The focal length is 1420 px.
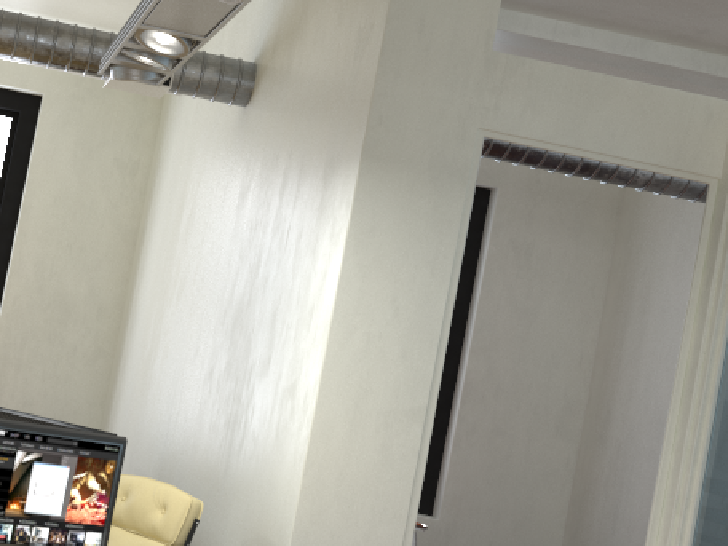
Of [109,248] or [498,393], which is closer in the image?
[109,248]

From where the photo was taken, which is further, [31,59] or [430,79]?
[31,59]

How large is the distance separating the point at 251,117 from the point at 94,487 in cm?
474

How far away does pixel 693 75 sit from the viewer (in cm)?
1075

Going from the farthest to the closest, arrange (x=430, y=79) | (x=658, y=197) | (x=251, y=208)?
(x=658, y=197), (x=251, y=208), (x=430, y=79)

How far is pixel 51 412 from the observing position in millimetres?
13335

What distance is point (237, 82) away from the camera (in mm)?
9760

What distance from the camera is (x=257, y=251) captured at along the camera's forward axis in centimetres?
872

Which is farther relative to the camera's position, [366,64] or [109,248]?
[109,248]

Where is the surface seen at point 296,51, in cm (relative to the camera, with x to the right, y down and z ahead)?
(-41, -135, 881)

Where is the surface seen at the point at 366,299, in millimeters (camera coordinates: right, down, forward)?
(2, 127, 7050)

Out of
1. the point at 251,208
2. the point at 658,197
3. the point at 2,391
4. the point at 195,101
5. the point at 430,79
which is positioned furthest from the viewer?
the point at 658,197

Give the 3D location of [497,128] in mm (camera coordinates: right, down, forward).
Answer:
(620, -705, 7276)

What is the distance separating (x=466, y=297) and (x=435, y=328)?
7.71 m

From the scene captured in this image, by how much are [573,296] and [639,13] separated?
5.38 m

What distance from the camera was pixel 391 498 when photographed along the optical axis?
278 inches

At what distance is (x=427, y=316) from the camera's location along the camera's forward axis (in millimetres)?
7139

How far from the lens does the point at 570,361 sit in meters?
14.9

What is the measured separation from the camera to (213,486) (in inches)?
338

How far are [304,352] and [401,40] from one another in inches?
63.4

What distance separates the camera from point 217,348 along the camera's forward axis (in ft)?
30.3

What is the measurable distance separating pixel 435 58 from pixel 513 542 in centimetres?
841

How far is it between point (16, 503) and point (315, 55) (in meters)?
4.03
